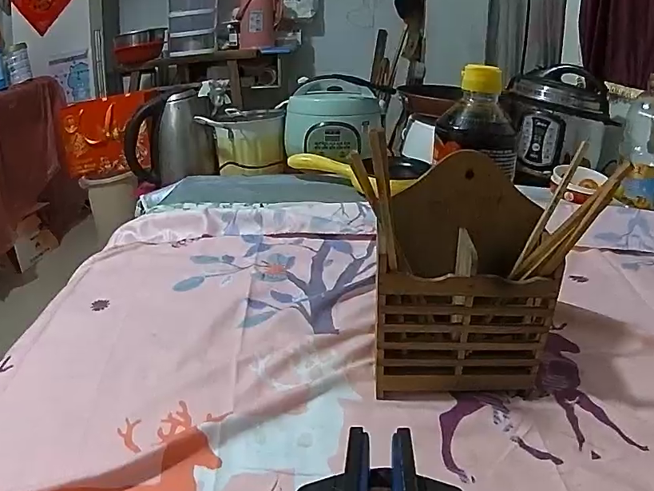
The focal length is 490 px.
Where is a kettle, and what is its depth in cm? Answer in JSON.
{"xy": [180, 145], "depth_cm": 97.1}
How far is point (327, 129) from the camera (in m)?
0.943
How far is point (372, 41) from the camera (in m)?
2.238
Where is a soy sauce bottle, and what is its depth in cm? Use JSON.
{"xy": [477, 123], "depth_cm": 38.1}
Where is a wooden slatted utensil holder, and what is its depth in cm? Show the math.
Pixel: (455, 325)
Edge pixels: (467, 391), (472, 151)
Apparent span = √((472 - 467)² + (391 - 151)²) = 240 px
Physical span ≈ 20.1 cm
Depth = focal length × physical span / apparent span = 490 × 20.1 / 240 = 41.0 cm
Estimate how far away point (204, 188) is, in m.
0.891
